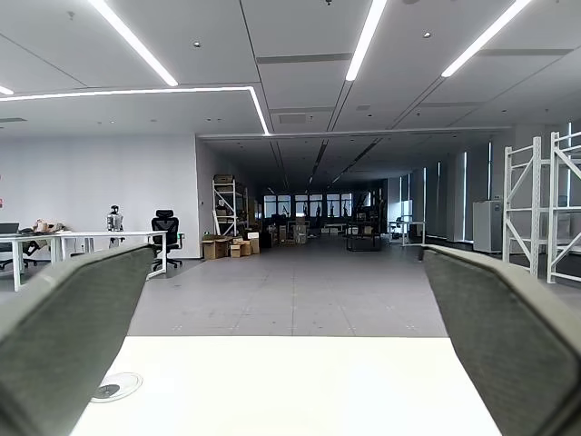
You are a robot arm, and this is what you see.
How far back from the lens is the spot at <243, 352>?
In this image, the depth of the spot at <243, 352> is roughly 0.393 meters.
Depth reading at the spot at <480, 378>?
Along the camera's viewing axis, the spot at <480, 378> is 0.065 meters out.
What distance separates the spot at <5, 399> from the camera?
The camera is separated from the spot at <5, 399> by 0.046 meters.
